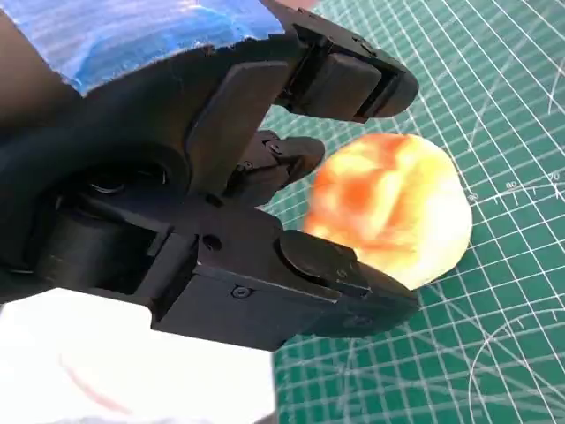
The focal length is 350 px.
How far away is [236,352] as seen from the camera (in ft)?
0.690

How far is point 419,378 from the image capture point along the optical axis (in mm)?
145

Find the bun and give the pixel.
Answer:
[393, 207]

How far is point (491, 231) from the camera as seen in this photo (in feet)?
0.495

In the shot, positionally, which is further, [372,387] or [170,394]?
[170,394]

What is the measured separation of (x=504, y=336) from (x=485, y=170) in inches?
2.97

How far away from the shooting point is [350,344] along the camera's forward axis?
16.9 centimetres

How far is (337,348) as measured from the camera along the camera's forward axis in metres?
0.172

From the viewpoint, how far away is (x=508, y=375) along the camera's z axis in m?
0.127

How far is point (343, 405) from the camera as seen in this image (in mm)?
159

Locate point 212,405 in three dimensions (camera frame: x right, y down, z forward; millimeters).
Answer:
(-41, 114, 205)

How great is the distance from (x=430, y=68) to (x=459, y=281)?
0.132m

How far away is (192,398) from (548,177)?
0.226 meters

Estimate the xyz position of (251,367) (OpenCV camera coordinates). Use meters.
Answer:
(-0.017, 0.088, 0.199)

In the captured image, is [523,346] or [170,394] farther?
[170,394]

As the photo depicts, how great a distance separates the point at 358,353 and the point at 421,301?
0.127 feet

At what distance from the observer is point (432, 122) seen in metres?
0.193
